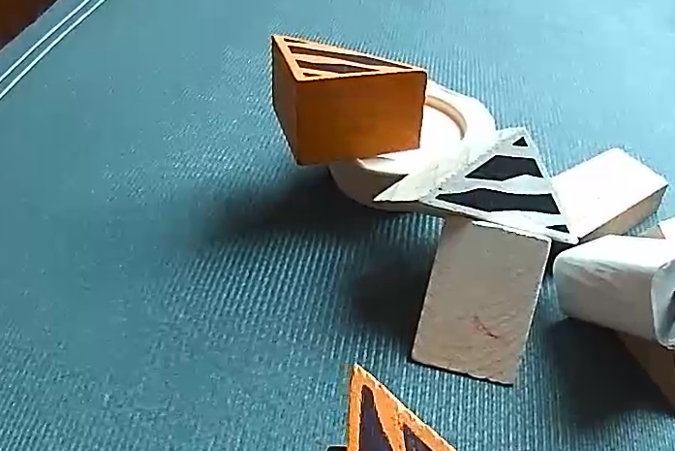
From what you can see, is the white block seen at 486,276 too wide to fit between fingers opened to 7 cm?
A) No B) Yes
A) No
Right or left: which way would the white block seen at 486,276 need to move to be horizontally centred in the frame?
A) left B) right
A) left
